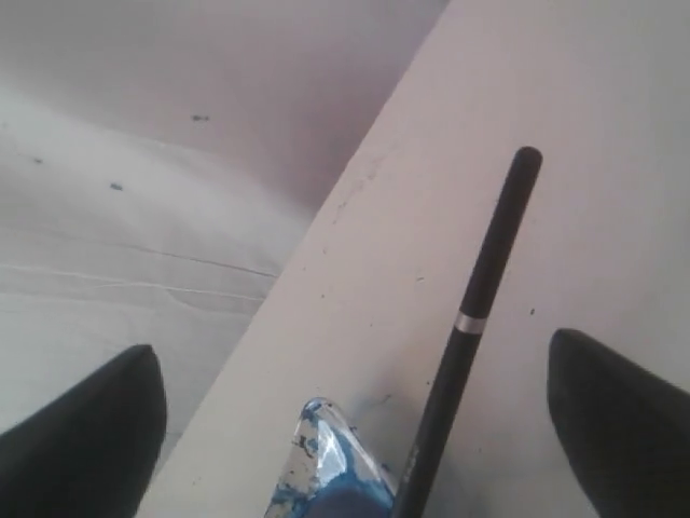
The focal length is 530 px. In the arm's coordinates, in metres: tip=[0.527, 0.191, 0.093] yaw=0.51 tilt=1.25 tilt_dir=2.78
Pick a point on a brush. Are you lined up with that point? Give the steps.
Brush: pixel (484, 276)
Spot straight below the gripper: (619, 417)
Offset right in the image ≈ -0.007 m
Offset up in the image ≈ 0.039 m
Image right, in the arm's axes = (cos(yaw), sin(yaw)) = (cos(0.51), sin(0.51)) = (0.873, 0.488)
Image up, in the arm's axes = (-sin(yaw), cos(yaw)) = (-0.488, 0.873)
Move = offset right · image right + offset up · image up = -0.007 · (0.873, 0.488) + 0.039 · (-0.488, 0.873) = (-0.025, 0.031) m
Goal = tip + move = (0.527, 0.191) + (-0.025, 0.031) = (0.502, 0.222) m
Length of the move = √((-0.025)² + 0.031²) = 0.040 m
Lined up (within 0.02 m)? 0.040 ≥ 0.02, so no
